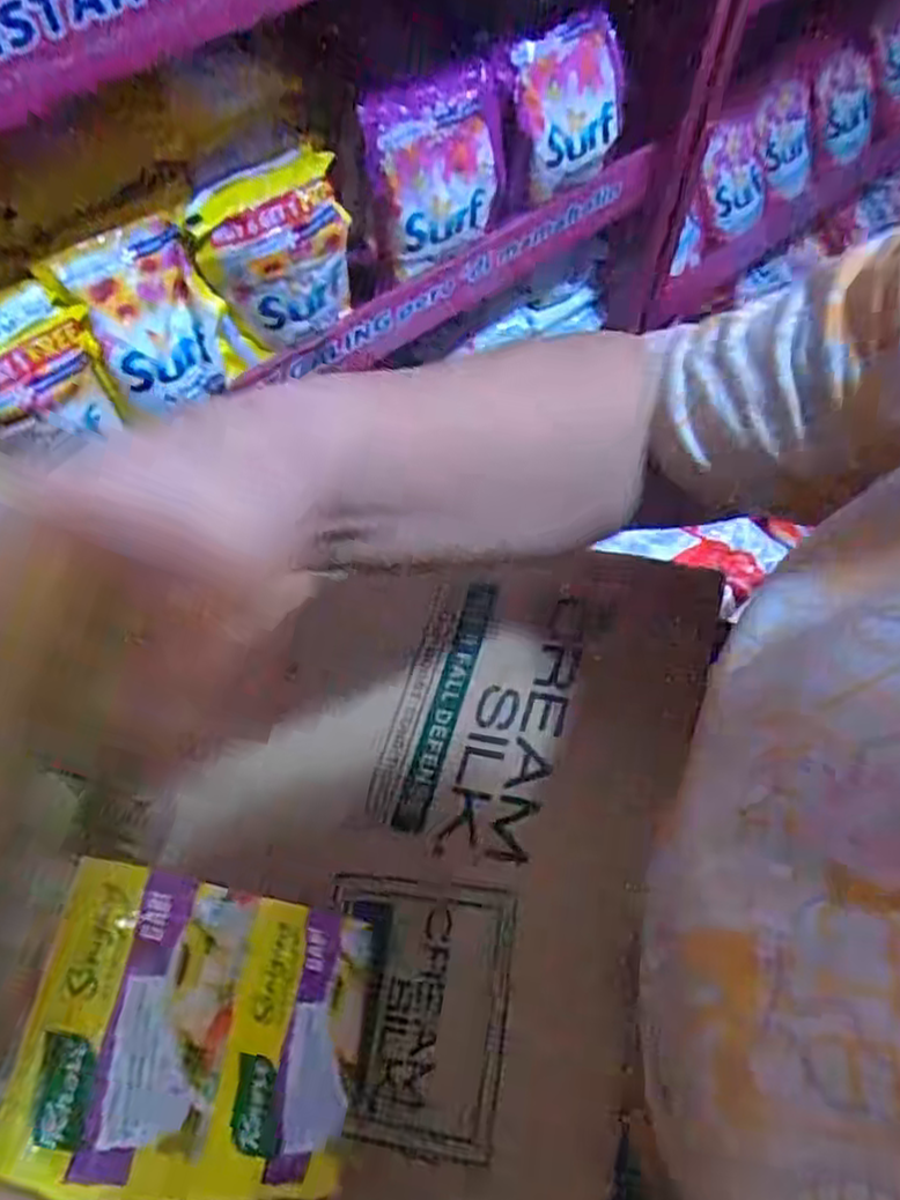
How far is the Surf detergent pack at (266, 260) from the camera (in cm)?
47.8
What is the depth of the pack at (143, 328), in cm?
44.4
